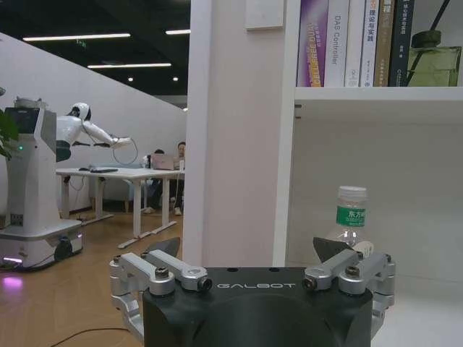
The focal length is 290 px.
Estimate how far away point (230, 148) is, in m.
0.696
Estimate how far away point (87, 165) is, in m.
4.085
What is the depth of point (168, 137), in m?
6.307
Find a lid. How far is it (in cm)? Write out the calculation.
Pixel: (349, 193)
Edges: (338, 192), (366, 194)
Apparent span = sqrt((366 - 338)^2 + (194 - 192)^2) = 28 px
True span ≈ 4.0 cm
Distance from the camera = focal length * true span / apparent span = 290 * 4.0 / 28 = 41.4 cm
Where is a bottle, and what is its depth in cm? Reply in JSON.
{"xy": [349, 230], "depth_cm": 42.1}
